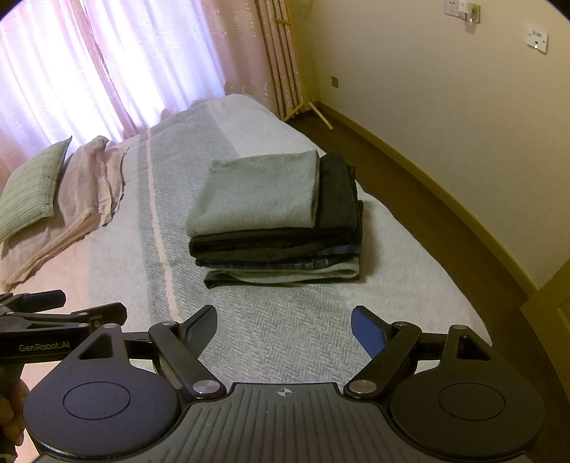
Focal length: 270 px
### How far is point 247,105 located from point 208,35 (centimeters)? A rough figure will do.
82 centimeters.

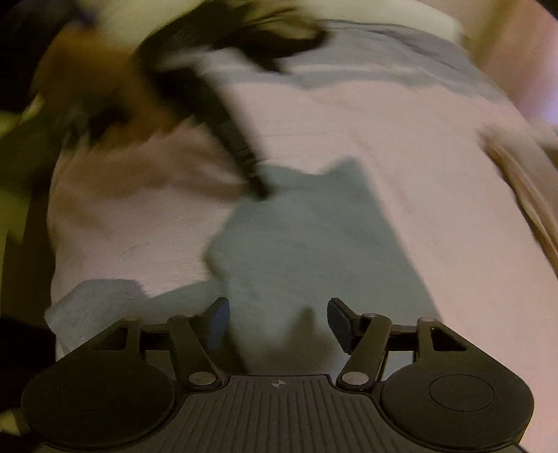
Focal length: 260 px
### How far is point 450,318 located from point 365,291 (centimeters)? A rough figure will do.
10 centimeters.

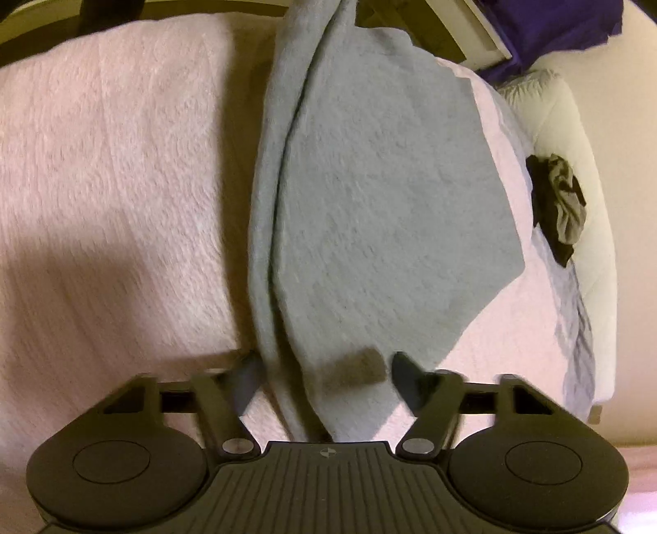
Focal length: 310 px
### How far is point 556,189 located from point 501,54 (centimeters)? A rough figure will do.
47 centimeters.

